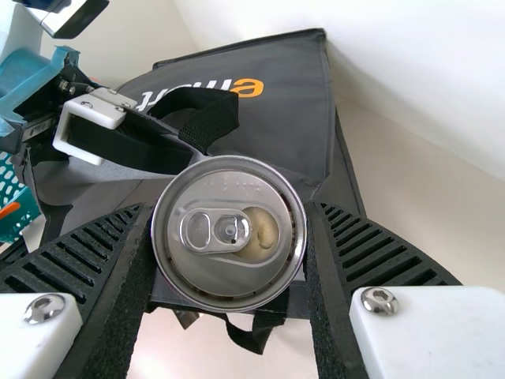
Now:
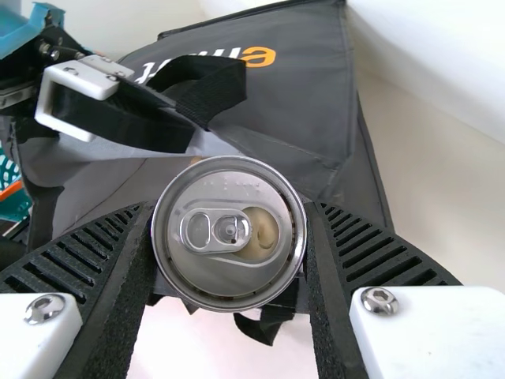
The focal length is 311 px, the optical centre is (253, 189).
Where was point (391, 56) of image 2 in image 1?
[366, 85]
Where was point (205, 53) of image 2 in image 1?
[199, 84]
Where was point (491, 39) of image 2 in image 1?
[447, 73]
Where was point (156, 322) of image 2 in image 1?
[151, 338]
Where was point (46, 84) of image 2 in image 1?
[65, 116]
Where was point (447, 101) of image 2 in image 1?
[416, 125]
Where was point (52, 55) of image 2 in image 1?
[70, 91]
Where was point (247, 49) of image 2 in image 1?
[237, 80]
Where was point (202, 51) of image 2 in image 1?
[196, 82]
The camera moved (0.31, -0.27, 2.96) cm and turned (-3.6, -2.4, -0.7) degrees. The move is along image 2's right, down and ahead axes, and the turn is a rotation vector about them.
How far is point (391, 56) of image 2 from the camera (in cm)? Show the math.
In image 1: (366, 85)
Lens distortion: small
Corrected for the turn = (366, 85) rotated by (3.6, 2.4, 0.7) degrees = (385, 62)
Disparity in x = 385 - 391 = -6 px, too small to triangulate
Depth ≈ 42.4 cm
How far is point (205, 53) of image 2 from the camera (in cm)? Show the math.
In image 1: (199, 84)
Lens distortion: small
Corrected for the turn = (199, 84) rotated by (3.6, 2.4, 0.7) degrees = (213, 62)
Disparity in y = 62 - 53 = 9 px, too small to triangulate
Depth ≈ 32.3 cm
